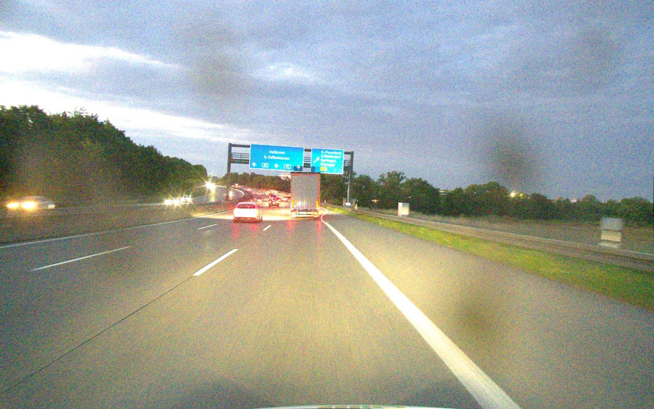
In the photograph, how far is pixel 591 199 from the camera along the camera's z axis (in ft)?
35.3

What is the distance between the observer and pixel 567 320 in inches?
293

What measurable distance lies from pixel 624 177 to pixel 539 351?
6.21m

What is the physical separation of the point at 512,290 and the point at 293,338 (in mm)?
5297

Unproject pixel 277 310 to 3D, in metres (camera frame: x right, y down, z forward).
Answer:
(-0.80, 1.50, 7.94)

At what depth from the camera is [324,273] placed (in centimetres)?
1210

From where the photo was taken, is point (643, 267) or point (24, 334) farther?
point (643, 267)

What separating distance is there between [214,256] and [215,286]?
5665 mm

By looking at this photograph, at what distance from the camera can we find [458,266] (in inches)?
537

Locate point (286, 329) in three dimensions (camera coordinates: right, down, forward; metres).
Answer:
(-0.55, 1.49, 6.68)

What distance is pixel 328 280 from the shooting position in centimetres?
1092

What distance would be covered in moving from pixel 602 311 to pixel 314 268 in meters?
6.61

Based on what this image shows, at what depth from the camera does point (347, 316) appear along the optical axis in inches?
297

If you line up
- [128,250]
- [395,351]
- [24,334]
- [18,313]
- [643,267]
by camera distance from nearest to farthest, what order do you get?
[395,351] < [24,334] < [18,313] < [643,267] < [128,250]

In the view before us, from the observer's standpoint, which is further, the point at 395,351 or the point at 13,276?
the point at 13,276

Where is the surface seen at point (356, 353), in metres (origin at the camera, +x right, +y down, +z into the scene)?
(0.25, 1.49, 5.63)

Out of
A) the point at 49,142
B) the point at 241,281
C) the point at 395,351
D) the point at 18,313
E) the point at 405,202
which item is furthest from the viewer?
the point at 49,142

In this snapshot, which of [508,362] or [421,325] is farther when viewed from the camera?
[421,325]

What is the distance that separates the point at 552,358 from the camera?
5.56 metres

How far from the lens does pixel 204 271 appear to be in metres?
12.3

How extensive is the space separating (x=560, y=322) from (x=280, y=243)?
567 inches

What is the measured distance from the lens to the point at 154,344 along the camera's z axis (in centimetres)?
590

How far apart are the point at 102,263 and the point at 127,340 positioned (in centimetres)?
803
